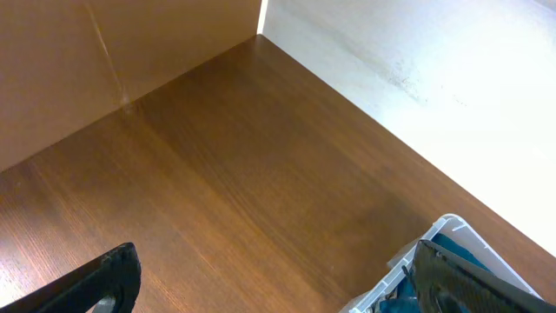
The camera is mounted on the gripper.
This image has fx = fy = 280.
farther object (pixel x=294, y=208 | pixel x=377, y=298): Pixel x=294, y=208.
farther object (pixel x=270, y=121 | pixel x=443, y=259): Pixel x=270, y=121.
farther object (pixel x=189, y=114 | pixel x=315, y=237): Pixel x=189, y=114.
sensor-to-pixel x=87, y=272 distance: 72 millimetres.
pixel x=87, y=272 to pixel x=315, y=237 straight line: 500 millimetres.
